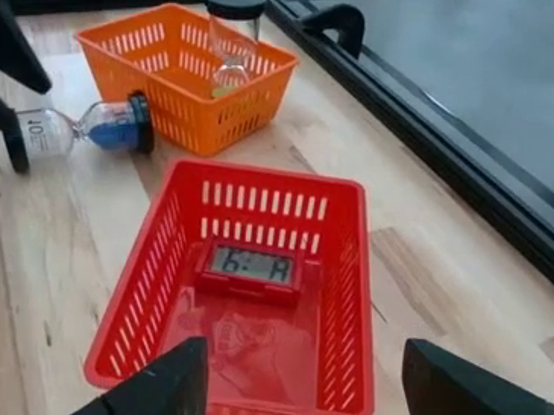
Prompt: left shift needed to align gripper with the red basket at pixel (138, 341)?
Options: No | Yes
Response: Yes

Prompt: Determine whether the gripper is lined up with the black digital clock at pixel (252, 271) to a tolerance of 32 mm.
Options: No | Yes
Response: No

Prompt: How would the gripper need to translate, in its own coordinates, for its tips to touch the timer at pixel (85, 131)?
Options: right: 145 mm, down: 26 mm, forward: 293 mm | left: 145 mm, up: 26 mm, forward: 293 mm | left: 145 mm, down: 26 mm, forward: 293 mm | right: 145 mm, up: 26 mm, forward: 293 mm
Response: left: 145 mm, up: 26 mm, forward: 293 mm

Prompt: Moving forward 180 mm along where it's aimed, does the hand stay short of the red basket at pixel (138, 341)?
Options: Yes | No
Response: No

Prompt: Give the along-axis distance from the fingertip plane to the black digital clock at pixel (252, 271).
Options: 123 mm | 85 mm | 178 mm
Response: 178 mm

